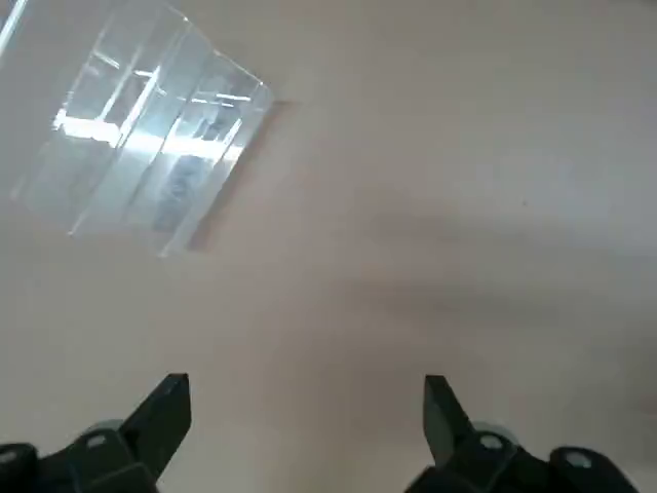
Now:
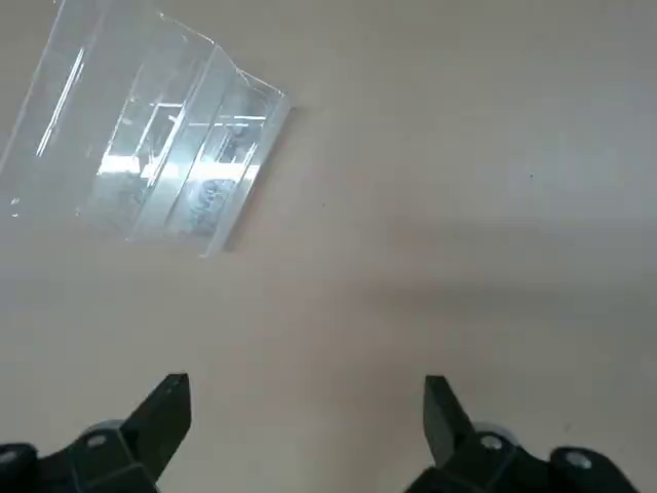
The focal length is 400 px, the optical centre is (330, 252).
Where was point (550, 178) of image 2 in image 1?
[545, 205]
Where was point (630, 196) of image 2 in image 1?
[626, 233]
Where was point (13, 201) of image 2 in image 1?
out of view
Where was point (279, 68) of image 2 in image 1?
[266, 54]
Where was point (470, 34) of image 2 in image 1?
[477, 40]
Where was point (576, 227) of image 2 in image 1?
[566, 260]
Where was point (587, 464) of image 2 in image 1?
on the gripper
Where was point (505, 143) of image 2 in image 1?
[502, 163]
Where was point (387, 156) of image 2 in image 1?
[374, 164]
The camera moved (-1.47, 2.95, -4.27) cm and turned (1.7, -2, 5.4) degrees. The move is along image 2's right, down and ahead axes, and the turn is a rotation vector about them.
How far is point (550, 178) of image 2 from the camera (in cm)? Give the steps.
Same point in image 1: (545, 205)
Lens distortion: small
Corrected for the turn = (545, 205) rotated by (-1.7, 2, -5.4) degrees = (558, 195)
Disparity in y = 195 - 178 = 17 px
Pixels from centre = 195 - 252 = -57 px
Depth = (focal length * move down - pixels from centre * move ahead) / disparity = (400 * 2.95 - (-57) * (-4.27)) / 17 = (1180 - 243.39) / 17 = 936.61 / 17 = 55.1 cm
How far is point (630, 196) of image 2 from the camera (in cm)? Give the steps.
Same point in image 1: (626, 233)
Lens distortion: small
Corrected for the turn = (626, 233) rotated by (-1.7, 2, -5.4) degrees = (645, 215)
Disparity in y = 215 - 196 = 19 px
Pixels from centre = 215 - 252 = -37 px
Depth = (focal length * move down - pixels from centre * move ahead) / disparity = (400 * 2.95 - (-37) * (-4.27)) / 19 = (1180 - 157.99) / 19 = 1022.01 / 19 = 53.8 cm
